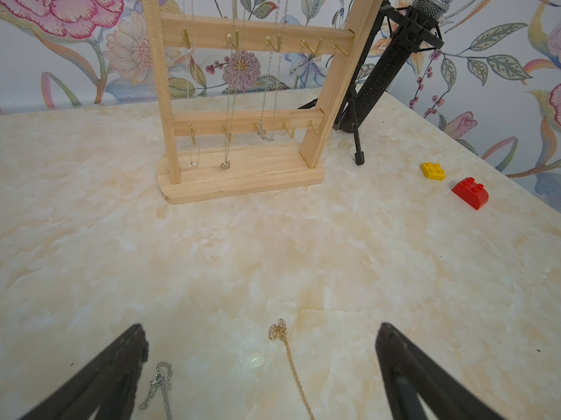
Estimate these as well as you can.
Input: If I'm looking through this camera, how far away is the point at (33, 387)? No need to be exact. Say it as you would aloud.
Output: Seven inches.
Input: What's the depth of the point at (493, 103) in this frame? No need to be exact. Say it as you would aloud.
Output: Twenty-two inches.
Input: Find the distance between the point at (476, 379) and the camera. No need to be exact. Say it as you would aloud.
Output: Ten inches.
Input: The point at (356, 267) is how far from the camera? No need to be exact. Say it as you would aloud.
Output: Twelve inches.
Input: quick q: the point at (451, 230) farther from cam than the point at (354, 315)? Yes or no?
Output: Yes.
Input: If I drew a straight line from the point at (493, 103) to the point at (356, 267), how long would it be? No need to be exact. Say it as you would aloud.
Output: Twenty-two inches.
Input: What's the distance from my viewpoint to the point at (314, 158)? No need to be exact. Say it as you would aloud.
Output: Fourteen inches.
